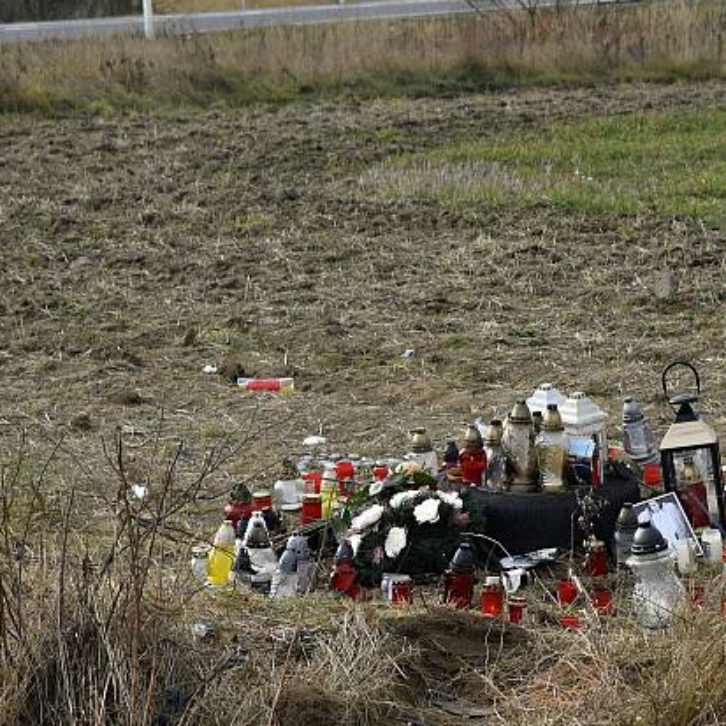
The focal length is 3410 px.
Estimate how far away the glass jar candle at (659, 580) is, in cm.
906.2
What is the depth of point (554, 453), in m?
10.492
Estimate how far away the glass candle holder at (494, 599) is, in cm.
925.8
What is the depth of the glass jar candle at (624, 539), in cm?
986.7
